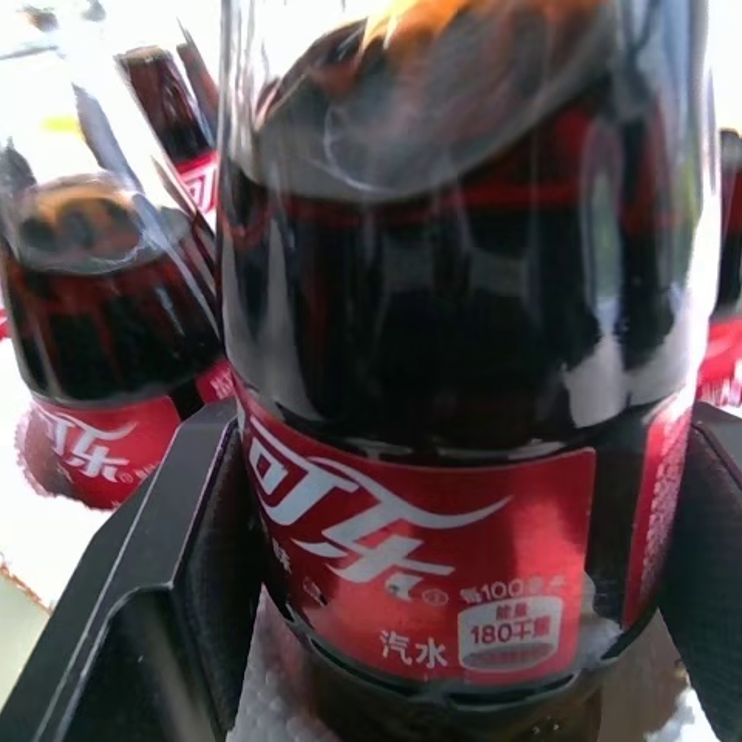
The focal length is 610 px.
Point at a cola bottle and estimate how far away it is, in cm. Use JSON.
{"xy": [467, 503], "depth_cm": 5.5}
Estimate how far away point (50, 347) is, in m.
0.112
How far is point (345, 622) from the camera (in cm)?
6.5
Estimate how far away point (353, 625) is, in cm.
6.4
